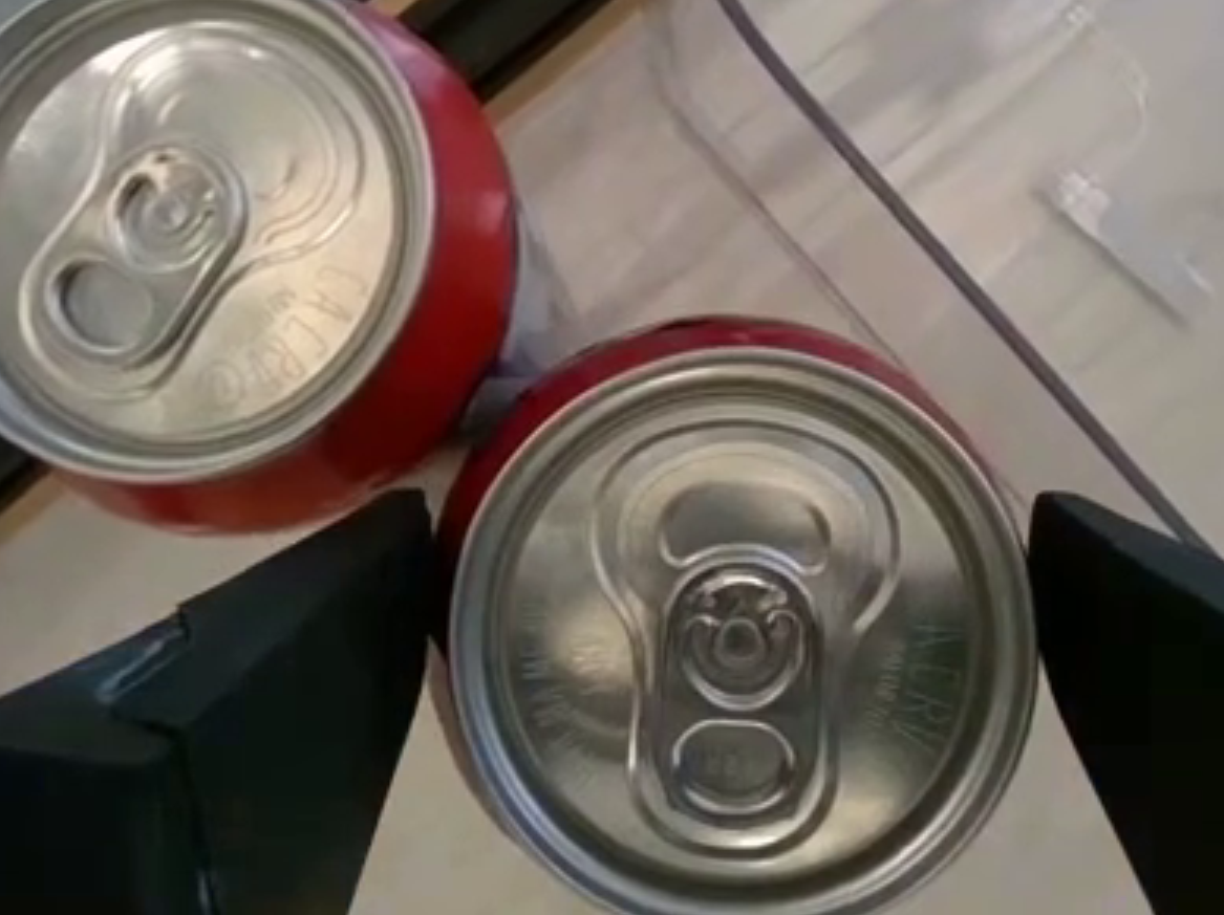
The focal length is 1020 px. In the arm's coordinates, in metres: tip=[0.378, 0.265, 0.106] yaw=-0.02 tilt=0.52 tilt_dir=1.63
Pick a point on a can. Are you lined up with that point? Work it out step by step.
Can: pixel (741, 649)
Going straight down, the gripper lands at: (701, 544)
Offset right in the image: about 0.003 m
Offset up in the image: about -0.010 m
Image right, in the arm's axes = (cos(yaw), sin(yaw)) = (cos(-0.02), sin(-0.02)) = (1.000, -0.020)
Image up, in the arm's axes = (-sin(yaw), cos(yaw)) = (0.020, 1.000)
Move = offset right * image right + offset up * image up = 0.003 * (1.000, -0.020) + (-0.010) * (0.020, 1.000) = (0.003, -0.010) m
New position = tip + move = (0.378, 0.265) + (0.003, -0.010) = (0.381, 0.255) m
Length of the move = sqrt(0.003^2 + (-0.010)^2) = 0.010 m
Lined up (within 0.02 m)? 0.010 < 0.02, so yes
